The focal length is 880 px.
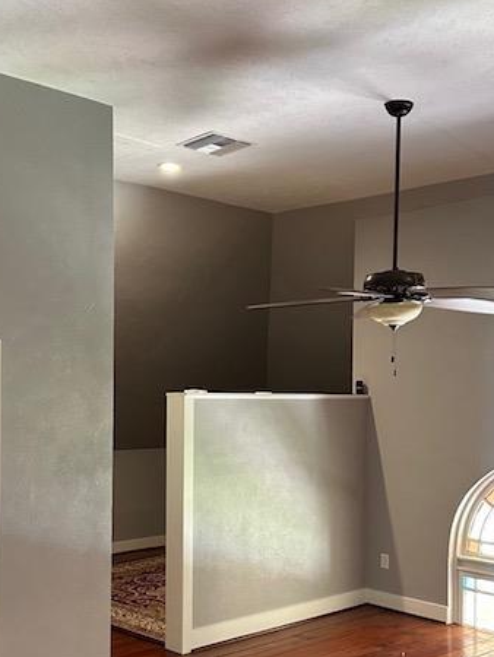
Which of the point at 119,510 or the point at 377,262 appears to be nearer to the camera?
the point at 377,262

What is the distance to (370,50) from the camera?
420cm

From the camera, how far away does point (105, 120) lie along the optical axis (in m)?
4.91

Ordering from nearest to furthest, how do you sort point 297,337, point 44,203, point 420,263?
point 44,203 → point 420,263 → point 297,337

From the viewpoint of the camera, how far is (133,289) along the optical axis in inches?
311

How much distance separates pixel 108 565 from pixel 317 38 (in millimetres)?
2870

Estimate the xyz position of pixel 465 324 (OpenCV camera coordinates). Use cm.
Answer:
(160, -2, 659)

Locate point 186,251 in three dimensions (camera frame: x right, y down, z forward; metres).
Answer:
(-0.54, -0.66, 7.86)

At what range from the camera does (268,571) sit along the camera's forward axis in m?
6.27

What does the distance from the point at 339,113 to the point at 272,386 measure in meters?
4.59

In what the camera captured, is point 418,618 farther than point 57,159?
Yes

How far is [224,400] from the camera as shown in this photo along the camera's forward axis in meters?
6.05

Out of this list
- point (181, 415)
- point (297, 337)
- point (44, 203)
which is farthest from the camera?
point (297, 337)

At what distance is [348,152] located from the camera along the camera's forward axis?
6.02 metres

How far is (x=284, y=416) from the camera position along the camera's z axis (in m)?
6.49

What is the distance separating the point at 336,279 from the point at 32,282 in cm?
414

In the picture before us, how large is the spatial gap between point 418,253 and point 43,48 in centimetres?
360

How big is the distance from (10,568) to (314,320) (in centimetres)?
477

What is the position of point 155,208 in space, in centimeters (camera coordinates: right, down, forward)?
(-75, -97, 733)

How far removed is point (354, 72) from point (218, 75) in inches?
26.1

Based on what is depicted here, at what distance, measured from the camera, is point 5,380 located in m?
4.35

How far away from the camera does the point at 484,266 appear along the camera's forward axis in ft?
21.3
